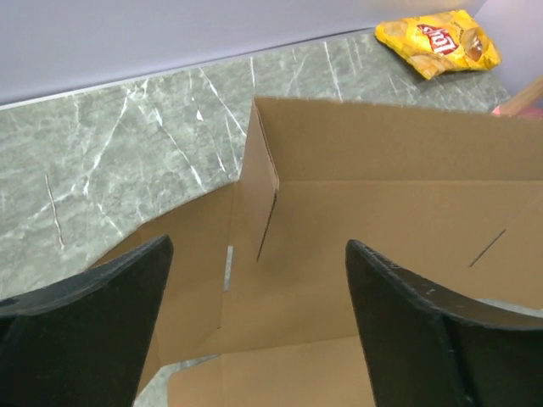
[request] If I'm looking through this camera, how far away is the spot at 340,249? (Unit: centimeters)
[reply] 27.2 centimeters
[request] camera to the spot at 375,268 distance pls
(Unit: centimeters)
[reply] 11.3 centimeters
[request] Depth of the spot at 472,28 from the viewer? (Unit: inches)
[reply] 25.4 inches
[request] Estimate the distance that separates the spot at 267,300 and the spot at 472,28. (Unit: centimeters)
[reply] 68.3 centimeters
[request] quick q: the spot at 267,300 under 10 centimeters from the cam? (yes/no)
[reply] No
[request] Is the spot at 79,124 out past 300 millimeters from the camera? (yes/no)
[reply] Yes
